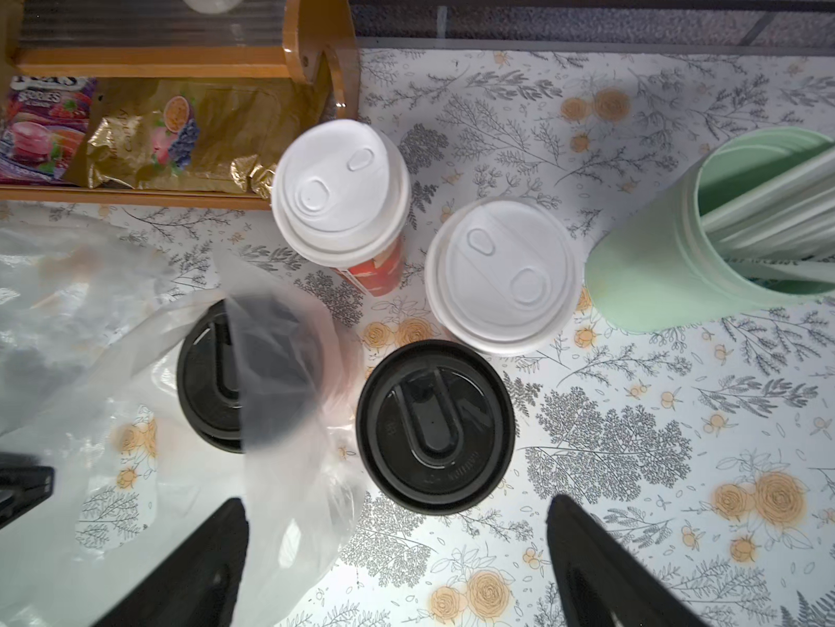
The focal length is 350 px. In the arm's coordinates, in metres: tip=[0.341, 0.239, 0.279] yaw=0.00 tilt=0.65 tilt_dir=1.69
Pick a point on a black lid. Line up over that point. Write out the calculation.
Black lid: at (435, 410)
Where the gripper would land: (410, 454)
Gap right in the picture ~ 0.014 m
Gap up in the picture ~ 0.021 m
Picture right, in the arm's axes = (cos(yaw), sin(yaw)) = (cos(0.00), sin(0.00)) = (1.000, 0.000)
Picture up, in the arm's axes = (-sin(yaw), cos(yaw)) = (0.000, 1.000)
Move = gap right * picture right + gap up * picture up = 0.014 * (1.000, 0.000) + 0.021 * (0.000, 1.000) = (0.014, 0.021) m
Goal = tip + move = (0.341, 0.239) + (0.014, 0.021) = (0.355, 0.260) m
Distance to move = sqrt(0.014**2 + 0.021**2) = 0.025 m
Lined up before moving (within 0.02 m)? 0.025 >= 0.02, so no
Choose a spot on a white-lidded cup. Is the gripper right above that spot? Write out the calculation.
White-lidded cup: at (504, 259)
Where the gripper would land: (410, 454)
Gap right in the picture ~ 0.054 m
Gap up in the picture ~ 0.097 m
Picture right, in the arm's axes = (cos(yaw), sin(yaw)) = (cos(0.00), sin(0.00)) = (1.000, 0.000)
Picture up, in the arm's axes = (-sin(yaw), cos(yaw)) = (0.000, 1.000)
Move = gap right * picture right + gap up * picture up = 0.054 * (1.000, 0.000) + 0.097 * (0.000, 1.000) = (0.054, 0.097) m
Goal = tip + move = (0.341, 0.239) + (0.054, 0.097) = (0.395, 0.336) m
Distance to move = sqrt(0.054**2 + 0.097**2) = 0.111 m
Lined up (within 0.02 m)? 0.111 >= 0.02, so no
